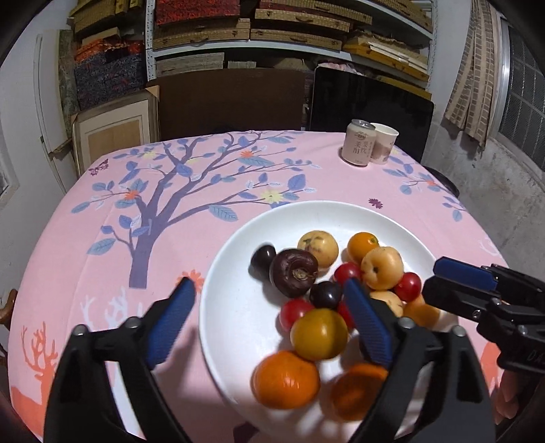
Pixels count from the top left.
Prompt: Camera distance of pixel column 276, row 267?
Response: Approx. 16.9 cm.

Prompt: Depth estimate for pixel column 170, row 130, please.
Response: Approx. 101.5 cm.

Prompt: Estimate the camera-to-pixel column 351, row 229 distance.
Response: Approx. 24.5 cm.

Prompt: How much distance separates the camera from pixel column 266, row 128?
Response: Approx. 113.2 cm.

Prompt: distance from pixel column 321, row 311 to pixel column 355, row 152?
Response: Approx. 36.7 cm.

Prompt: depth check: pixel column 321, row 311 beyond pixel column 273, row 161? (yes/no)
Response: No.

